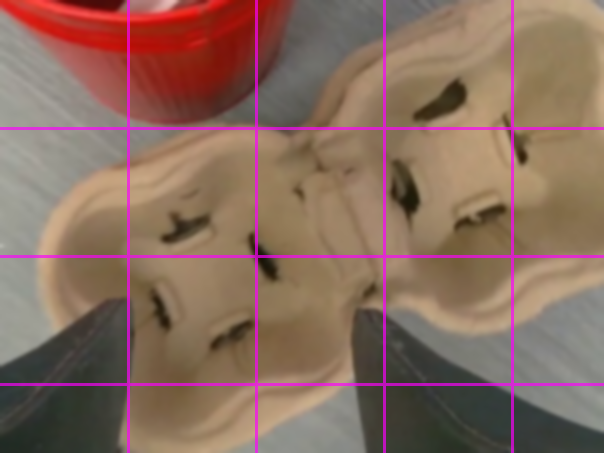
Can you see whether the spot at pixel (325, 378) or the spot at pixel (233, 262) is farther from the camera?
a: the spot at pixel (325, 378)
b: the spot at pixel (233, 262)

b: the spot at pixel (233, 262)

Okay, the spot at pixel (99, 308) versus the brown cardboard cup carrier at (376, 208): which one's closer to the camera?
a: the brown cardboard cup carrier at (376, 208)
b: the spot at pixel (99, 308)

b: the spot at pixel (99, 308)

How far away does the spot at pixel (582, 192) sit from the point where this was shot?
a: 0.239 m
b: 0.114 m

a: 0.239 m

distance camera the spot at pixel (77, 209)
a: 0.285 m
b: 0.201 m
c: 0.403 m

b: 0.201 m

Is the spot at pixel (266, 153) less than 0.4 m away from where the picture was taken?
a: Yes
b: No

a: Yes

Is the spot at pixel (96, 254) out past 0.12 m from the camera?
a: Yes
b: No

a: Yes

